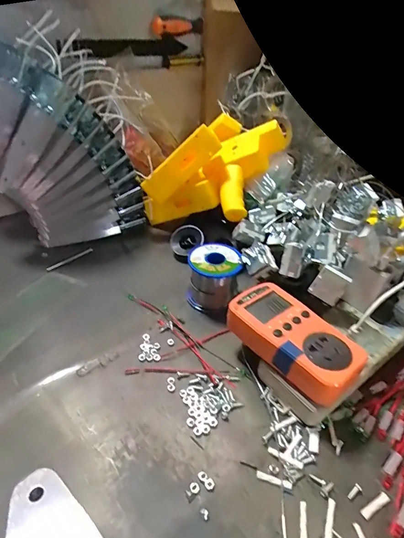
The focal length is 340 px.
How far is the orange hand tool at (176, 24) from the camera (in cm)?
58.0
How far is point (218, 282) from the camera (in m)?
0.403
